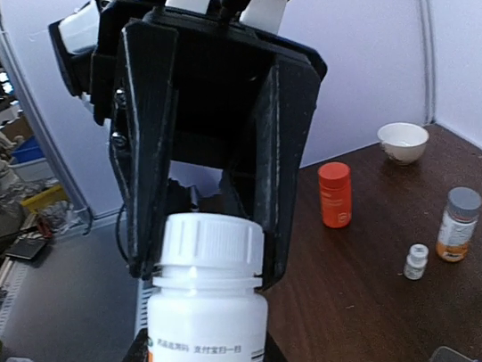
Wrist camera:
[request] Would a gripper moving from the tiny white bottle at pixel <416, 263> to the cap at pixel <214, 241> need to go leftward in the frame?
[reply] Yes.
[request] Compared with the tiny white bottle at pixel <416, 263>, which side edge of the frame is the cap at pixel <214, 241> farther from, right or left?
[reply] Right.
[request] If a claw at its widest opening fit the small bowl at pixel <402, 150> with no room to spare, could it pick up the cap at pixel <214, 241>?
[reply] Yes.
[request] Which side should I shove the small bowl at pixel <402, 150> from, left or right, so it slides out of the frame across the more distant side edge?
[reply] Right.
